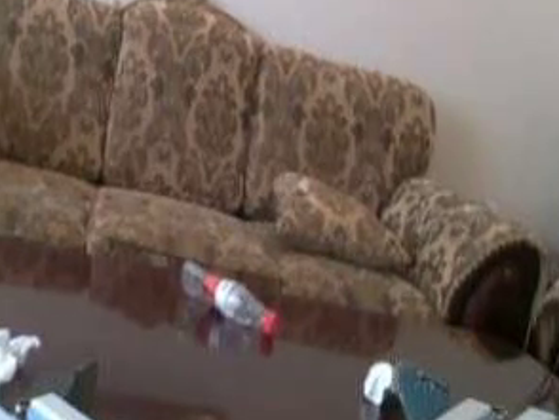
The camera sees point column 96, row 268 at a depth of four feet.
The camera sees point column 217, row 202 at a depth of eight feet.
The camera sees point column 132, row 156 at a depth of seven feet.
The camera sees point column 434, row 48 at a depth of nine feet.
The camera sees point column 396, row 272 at a depth of seven feet.
The camera sees point column 84, row 82 at a depth of seven feet.
The distance from the camera to point column 339, row 183 is eight feet.
